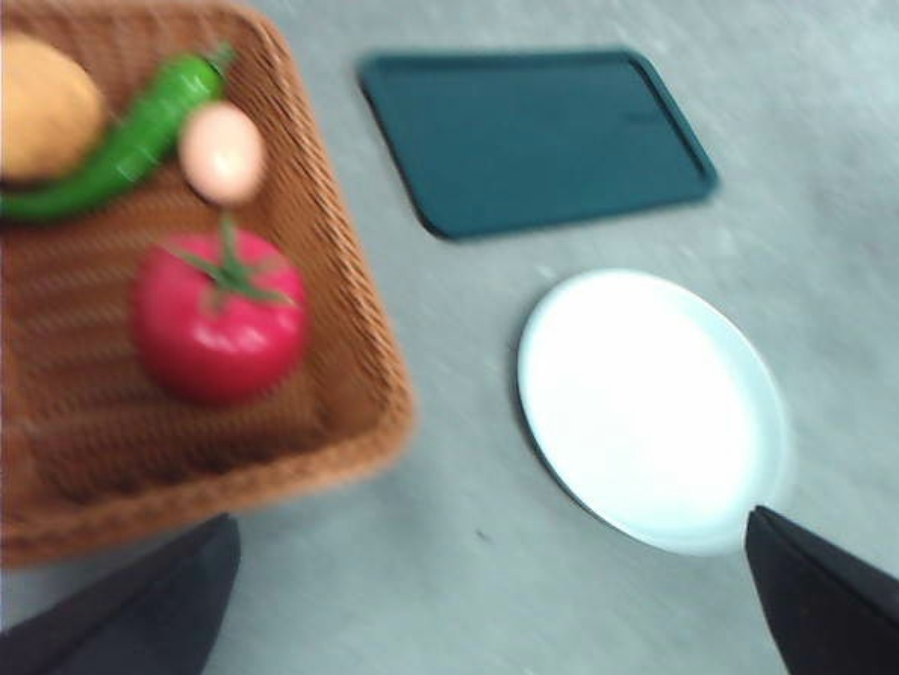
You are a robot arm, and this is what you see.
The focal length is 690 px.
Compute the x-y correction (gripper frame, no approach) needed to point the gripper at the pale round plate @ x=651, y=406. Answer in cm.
right 10.1; down 11.3
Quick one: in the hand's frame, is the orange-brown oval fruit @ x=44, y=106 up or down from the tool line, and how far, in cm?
up 7.1
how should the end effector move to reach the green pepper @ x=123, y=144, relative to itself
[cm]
left 20.1; up 5.2; forward 28.5
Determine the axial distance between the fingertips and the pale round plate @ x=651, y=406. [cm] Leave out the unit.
30.7
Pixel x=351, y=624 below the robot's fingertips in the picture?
yes
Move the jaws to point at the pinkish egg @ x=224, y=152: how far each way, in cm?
left 14.9; up 4.7
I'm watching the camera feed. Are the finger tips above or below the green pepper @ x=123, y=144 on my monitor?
below
